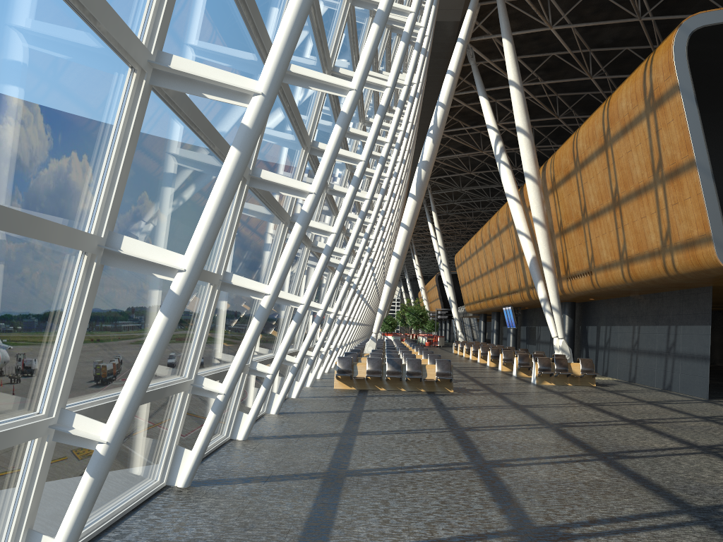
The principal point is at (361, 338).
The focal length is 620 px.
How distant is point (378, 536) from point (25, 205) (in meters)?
3.55

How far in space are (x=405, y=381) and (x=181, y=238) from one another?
12.3m

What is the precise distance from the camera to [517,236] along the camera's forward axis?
1159 inches

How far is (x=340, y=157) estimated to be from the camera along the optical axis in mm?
9070

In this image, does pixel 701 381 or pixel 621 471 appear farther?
pixel 701 381

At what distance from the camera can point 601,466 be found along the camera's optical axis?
8.01 m

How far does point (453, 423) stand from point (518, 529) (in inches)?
232

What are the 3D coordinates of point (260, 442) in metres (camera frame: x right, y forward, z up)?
(-1.45, 8.99, -1.51)

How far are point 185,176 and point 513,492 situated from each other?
4.49 m

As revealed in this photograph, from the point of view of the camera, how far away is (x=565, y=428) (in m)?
11.0

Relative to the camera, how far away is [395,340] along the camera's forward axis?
135ft

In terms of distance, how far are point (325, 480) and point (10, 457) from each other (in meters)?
3.85

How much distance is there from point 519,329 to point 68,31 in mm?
38999

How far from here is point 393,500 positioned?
20.3ft

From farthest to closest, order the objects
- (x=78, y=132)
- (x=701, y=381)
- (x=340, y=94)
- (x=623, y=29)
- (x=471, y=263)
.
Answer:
1. (x=471, y=263)
2. (x=623, y=29)
3. (x=701, y=381)
4. (x=340, y=94)
5. (x=78, y=132)

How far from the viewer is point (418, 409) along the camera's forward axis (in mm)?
13072

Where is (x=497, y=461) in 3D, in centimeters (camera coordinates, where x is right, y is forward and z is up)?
(177, 811, -161)

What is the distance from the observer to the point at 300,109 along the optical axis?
26.6 feet

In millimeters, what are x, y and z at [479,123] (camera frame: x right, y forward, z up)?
(8896, 46825, 16211)

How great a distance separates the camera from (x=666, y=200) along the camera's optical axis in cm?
1449

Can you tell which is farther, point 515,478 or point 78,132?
point 515,478

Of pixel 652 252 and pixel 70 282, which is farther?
pixel 652 252

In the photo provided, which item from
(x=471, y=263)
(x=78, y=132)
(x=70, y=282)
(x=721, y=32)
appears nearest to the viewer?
(x=78, y=132)
